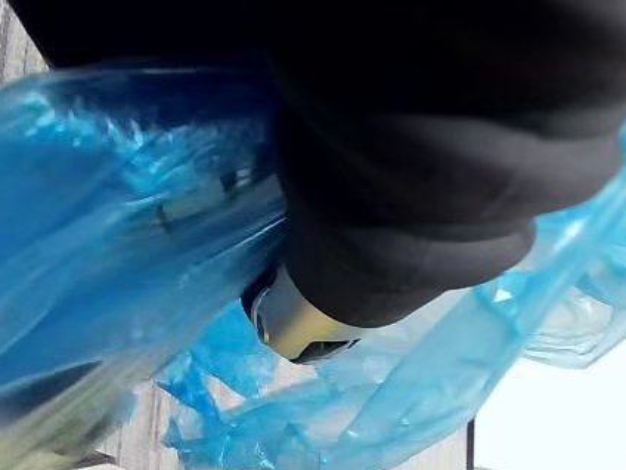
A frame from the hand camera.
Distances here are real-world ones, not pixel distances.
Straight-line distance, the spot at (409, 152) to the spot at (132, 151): 1.7 inches.
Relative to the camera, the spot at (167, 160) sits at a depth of 3.0 inches.
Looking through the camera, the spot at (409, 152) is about 2.5 inches away.
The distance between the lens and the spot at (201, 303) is 3.7 inches.
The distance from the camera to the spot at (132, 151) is 2.9 inches.
